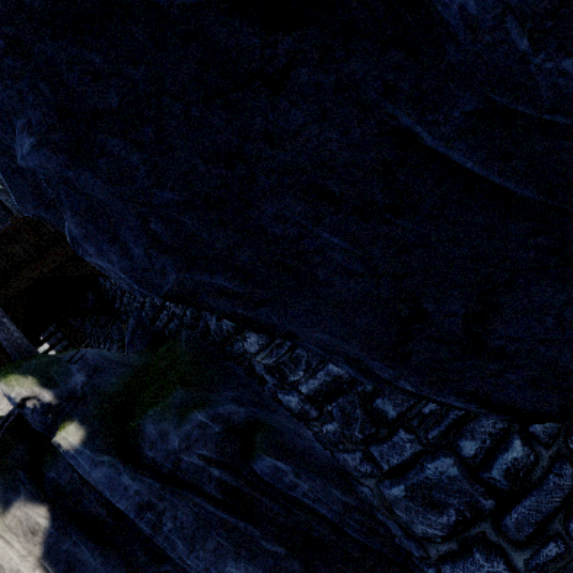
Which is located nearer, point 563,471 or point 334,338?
point 334,338

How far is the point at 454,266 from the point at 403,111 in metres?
0.69

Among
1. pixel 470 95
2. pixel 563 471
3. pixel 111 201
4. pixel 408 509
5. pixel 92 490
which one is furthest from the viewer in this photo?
pixel 92 490

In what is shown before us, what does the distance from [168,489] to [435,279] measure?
148 inches

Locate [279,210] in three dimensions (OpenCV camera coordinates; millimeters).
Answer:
(-35, -303, 1804)

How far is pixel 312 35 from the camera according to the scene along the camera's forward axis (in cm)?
133

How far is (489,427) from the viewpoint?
361cm

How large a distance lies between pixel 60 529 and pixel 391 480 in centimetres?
371

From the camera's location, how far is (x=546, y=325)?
79.4 inches

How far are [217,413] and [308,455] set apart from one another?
3.27ft

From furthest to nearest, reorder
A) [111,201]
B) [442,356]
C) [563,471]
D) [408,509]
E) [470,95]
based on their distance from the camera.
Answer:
[408,509] > [563,471] > [442,356] > [111,201] > [470,95]

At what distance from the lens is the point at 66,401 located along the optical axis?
17.5 ft

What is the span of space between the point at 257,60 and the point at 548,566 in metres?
3.66

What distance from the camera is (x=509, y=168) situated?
4.71 feet

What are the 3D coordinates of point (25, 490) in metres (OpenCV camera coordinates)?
(-3.02, 2.30, 5.50)

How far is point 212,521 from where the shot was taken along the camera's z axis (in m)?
4.56

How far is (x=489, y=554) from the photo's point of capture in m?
3.60

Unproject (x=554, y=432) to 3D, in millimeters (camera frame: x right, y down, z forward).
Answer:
(1816, 959, 3601)

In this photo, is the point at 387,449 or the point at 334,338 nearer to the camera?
the point at 334,338

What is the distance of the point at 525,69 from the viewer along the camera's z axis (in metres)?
1.05

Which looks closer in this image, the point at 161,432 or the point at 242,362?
the point at 161,432

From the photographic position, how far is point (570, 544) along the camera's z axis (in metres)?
3.46

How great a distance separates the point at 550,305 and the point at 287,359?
2.49 metres
